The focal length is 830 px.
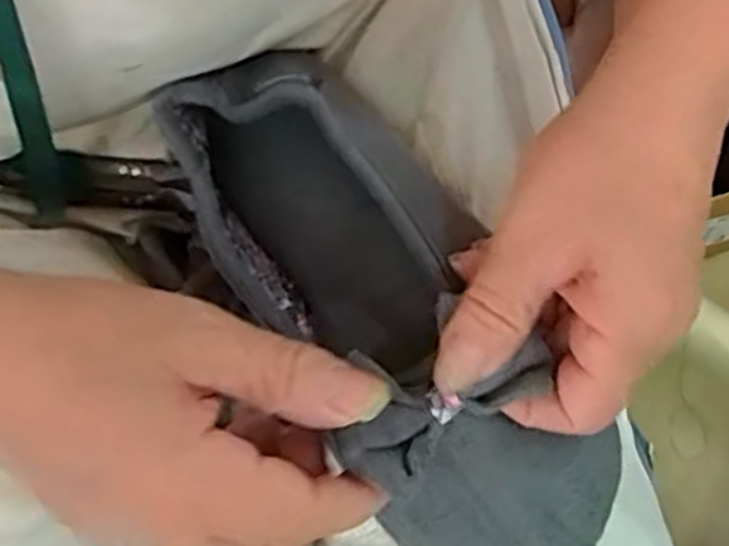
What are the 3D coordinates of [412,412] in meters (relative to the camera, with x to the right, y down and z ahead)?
(0.017, 0.045, 0.273)

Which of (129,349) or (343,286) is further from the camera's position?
(343,286)

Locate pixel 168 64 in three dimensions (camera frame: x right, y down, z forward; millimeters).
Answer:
(-66, -74, 319)

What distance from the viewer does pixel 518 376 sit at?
269mm

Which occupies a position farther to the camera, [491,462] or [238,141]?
[238,141]

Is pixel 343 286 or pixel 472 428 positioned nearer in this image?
pixel 472 428

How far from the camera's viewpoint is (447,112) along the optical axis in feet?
1.19

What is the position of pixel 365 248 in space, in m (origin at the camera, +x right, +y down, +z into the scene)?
(0.003, -0.010, 0.339)

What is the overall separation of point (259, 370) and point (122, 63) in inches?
4.56

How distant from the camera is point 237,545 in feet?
0.83

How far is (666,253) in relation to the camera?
0.761 feet

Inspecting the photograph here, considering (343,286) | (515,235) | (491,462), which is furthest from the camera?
(343,286)

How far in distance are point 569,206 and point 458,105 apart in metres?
0.14

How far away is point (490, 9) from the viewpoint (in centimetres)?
38.2

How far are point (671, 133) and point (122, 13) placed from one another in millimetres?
166

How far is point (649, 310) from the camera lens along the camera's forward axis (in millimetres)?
234

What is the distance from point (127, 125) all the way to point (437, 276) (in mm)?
156

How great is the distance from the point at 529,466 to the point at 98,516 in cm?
12.9

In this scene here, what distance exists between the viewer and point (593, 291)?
0.789 ft

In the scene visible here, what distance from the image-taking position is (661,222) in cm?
23.1

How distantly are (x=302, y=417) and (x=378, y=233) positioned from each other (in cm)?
10.2

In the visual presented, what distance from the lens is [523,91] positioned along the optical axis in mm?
366

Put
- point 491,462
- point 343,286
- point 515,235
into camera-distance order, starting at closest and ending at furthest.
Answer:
point 515,235 → point 491,462 → point 343,286
